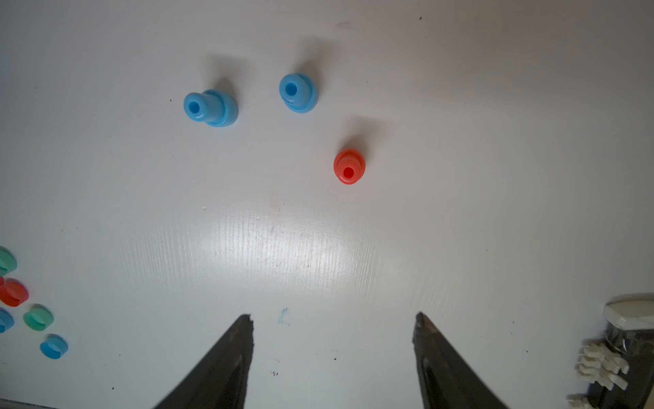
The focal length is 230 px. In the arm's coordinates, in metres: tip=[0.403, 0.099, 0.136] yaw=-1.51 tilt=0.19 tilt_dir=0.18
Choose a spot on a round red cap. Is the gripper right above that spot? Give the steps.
Round red cap: pixel (348, 162)
Going straight down, the gripper lands at: (336, 218)
Offset right in the picture ≈ 0.008 m
Offset up in the picture ≈ 0.054 m
Picture right, in the arm's axes = (cos(yaw), sin(yaw)) = (cos(-1.51), sin(-1.51)) = (0.061, -0.998)
Picture up, in the arm's axes = (-sin(yaw), cos(yaw)) = (0.998, 0.061)
Move = offset right × picture right + offset up × picture up = 0.008 × (0.061, -0.998) + 0.054 × (0.998, 0.061) = (0.054, -0.005) m
Target = tip + move = (0.403, 0.099) + (0.054, -0.005) = (0.457, 0.094) m
Distance to move = √(0.054² + (-0.005)²) = 0.054 m
Lined up (within 0.02 m)? 0.054 ≥ 0.02, so no
